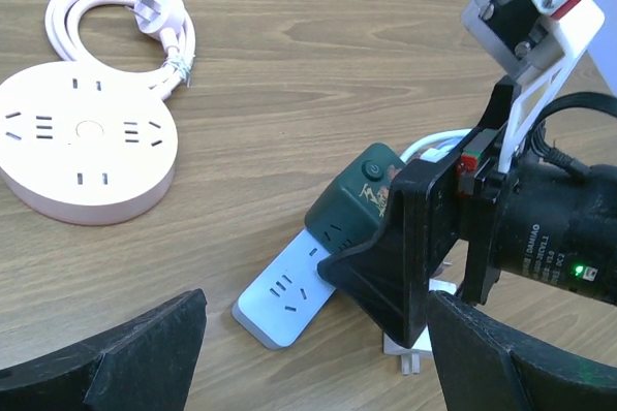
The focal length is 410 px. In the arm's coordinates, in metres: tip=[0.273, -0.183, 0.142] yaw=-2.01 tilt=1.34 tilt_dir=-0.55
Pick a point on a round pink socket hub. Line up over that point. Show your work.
Round pink socket hub: at (86, 139)
Going straight down, the gripper lands at: (239, 358)
Offset right in the picture: about -0.109 m
Offset up in the picture: about 0.115 m
Picture right, in the arm's axes = (cos(yaw), sin(yaw)) = (cos(-2.01), sin(-2.01)) = (-0.425, -0.905)
Picture up, in the arm's axes = (-sin(yaw), cos(yaw)) = (0.905, -0.425)
Move = offset right * picture right + offset up * picture up = -0.109 * (-0.425, -0.905) + 0.115 * (0.905, -0.425) = (0.150, 0.050) m
Goal = tip + move = (0.273, -0.183) + (0.150, 0.050) = (0.423, -0.133) m
Distance to move = sqrt(0.150^2 + 0.050^2) = 0.158 m
Lined up before moving (within 0.02 m)? 0.158 >= 0.02, so no
